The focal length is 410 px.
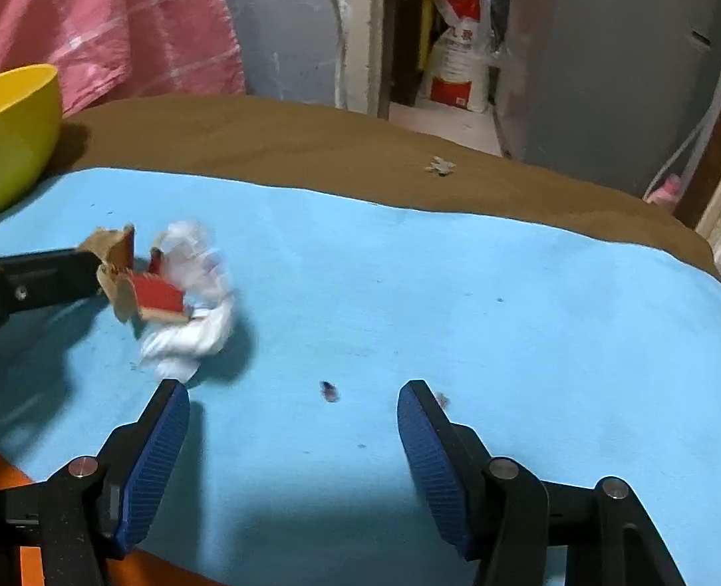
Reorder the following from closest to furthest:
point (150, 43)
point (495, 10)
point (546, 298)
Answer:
point (546, 298)
point (150, 43)
point (495, 10)

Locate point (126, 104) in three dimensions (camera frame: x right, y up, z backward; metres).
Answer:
(-0.171, 0.144, -0.248)

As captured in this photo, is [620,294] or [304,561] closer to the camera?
[304,561]

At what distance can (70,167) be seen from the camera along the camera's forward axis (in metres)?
0.194

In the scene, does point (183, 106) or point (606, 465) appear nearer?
point (606, 465)

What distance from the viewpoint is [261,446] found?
115 millimetres

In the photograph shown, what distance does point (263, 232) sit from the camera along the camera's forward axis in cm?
15.9

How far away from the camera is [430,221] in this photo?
0.161 m

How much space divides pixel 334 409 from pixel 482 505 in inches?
2.49

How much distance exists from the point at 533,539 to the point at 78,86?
17.55 inches

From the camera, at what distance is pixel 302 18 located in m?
0.497

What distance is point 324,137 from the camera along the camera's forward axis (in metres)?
0.198

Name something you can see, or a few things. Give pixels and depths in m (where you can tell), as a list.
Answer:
- cardboard scrap (135, 282): 0.109 m
- blue cloth (492, 303): 0.141 m
- wrapper (193, 303): 0.114 m
- grey cabinet (611, 23)
- brown cover (292, 130): 0.203 m

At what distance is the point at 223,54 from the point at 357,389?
20.43 inches

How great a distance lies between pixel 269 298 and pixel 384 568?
0.317 feet

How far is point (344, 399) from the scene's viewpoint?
0.125 metres

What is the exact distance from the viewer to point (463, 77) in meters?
1.296

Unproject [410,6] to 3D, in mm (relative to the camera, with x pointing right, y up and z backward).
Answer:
(210, 934, -1110)
